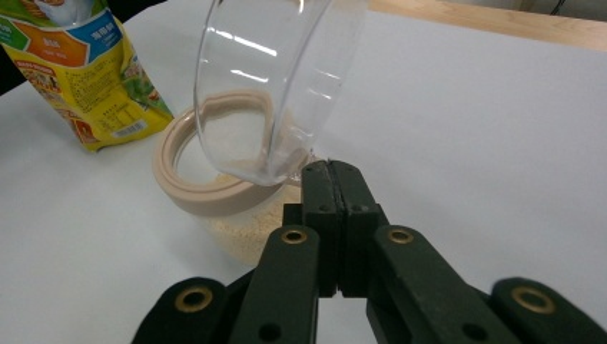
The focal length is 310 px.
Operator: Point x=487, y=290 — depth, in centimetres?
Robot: 18.2 cm
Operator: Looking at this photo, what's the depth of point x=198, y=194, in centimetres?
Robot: 14.8 cm
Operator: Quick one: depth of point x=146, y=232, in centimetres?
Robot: 25.3 cm
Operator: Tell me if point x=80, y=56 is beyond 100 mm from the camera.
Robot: Yes
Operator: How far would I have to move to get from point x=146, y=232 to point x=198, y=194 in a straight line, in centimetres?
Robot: 13.6 cm
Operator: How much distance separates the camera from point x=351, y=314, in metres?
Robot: 0.188 m
